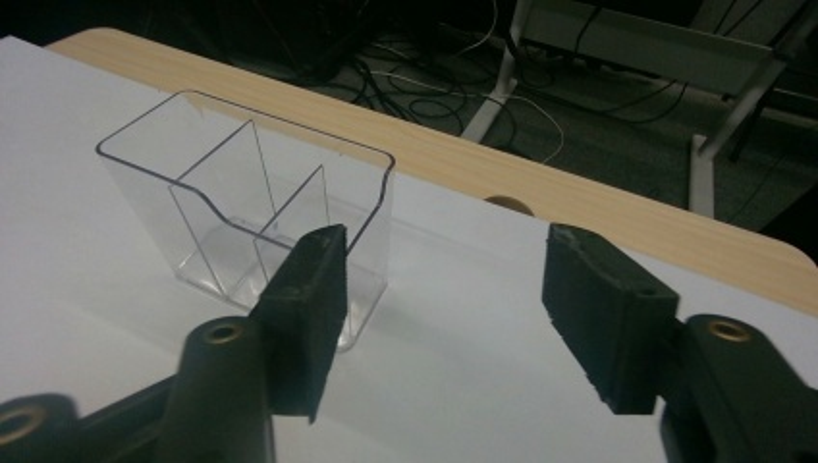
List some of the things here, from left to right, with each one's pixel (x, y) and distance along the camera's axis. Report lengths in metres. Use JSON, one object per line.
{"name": "clear plastic organizer", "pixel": [224, 190], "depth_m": 0.237}
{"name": "black cable", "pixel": [317, 85], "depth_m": 1.603}
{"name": "black cable", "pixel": [454, 89], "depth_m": 1.664}
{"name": "black cable", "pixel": [489, 76], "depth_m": 1.750}

